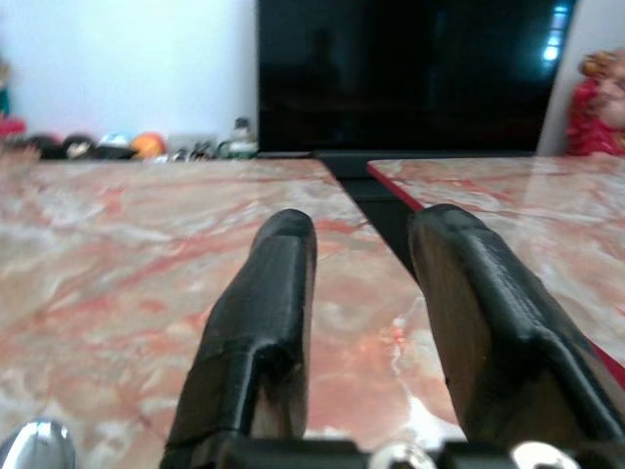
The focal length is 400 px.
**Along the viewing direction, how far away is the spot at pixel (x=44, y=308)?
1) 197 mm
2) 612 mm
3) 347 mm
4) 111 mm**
3

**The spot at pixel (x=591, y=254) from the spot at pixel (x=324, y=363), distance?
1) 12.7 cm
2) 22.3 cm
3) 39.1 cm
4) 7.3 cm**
3

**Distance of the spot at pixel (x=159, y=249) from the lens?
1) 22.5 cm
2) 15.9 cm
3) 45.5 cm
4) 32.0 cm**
3

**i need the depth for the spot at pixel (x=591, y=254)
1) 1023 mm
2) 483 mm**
2

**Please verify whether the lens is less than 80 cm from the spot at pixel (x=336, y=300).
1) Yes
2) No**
1

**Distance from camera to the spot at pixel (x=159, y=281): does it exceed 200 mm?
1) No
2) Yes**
2

